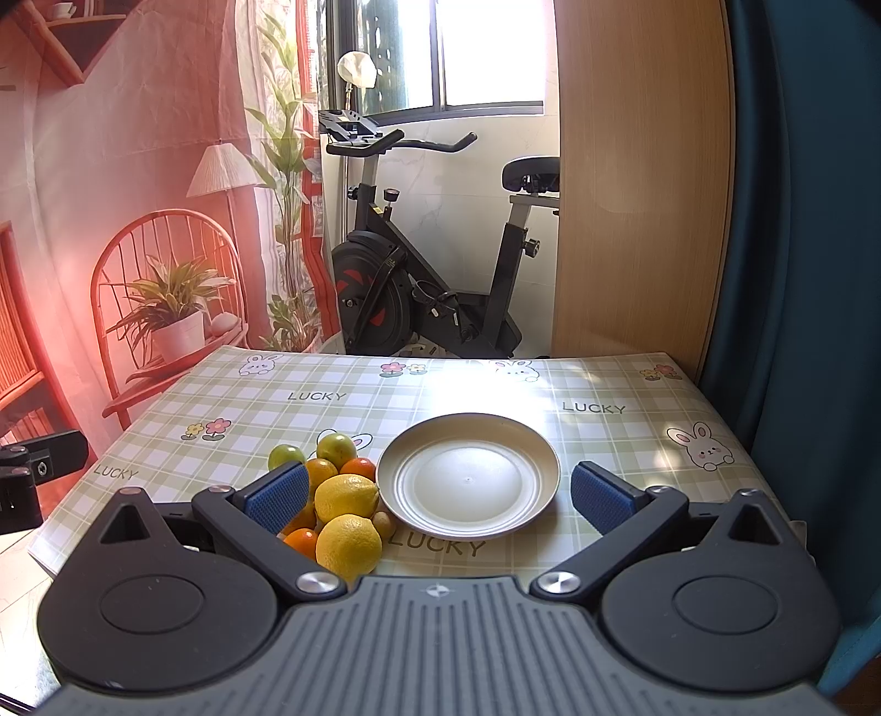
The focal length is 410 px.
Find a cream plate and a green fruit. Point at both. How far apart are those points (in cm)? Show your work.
Cream plate: pixel (463, 476), depth ≈ 43.8 cm
Green fruit: pixel (337, 448), depth ≈ 43.8 cm
Offset across the image ≈ 14.1 cm
Depth offset = 43.8 - 43.8 = 0.0 cm
Straight-line distance = √(offset across the image² + depth offset²) = √(14.1² + 0.0²) = 14.1 cm
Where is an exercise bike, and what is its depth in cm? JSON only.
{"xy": [392, 297], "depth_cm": 141.5}
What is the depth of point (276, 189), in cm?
101.2
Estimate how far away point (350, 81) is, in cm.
145.7
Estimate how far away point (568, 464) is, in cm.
44.5
